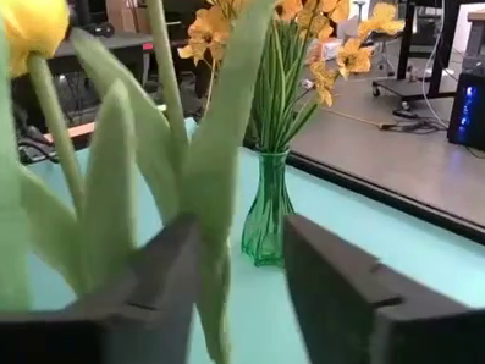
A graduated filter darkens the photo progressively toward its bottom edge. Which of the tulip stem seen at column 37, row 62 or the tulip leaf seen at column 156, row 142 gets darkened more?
the tulip leaf

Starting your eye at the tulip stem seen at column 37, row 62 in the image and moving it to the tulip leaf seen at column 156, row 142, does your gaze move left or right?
right

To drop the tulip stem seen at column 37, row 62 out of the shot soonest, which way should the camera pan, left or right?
right

